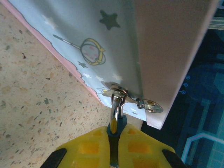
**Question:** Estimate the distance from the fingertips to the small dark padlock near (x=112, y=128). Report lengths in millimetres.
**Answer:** 13 millimetres

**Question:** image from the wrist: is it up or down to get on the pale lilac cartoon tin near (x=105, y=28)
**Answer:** Up

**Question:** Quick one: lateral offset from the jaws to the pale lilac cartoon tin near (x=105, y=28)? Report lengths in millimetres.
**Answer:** 4 millimetres to the left

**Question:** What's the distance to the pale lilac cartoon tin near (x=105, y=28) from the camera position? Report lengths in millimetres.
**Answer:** 50 millimetres

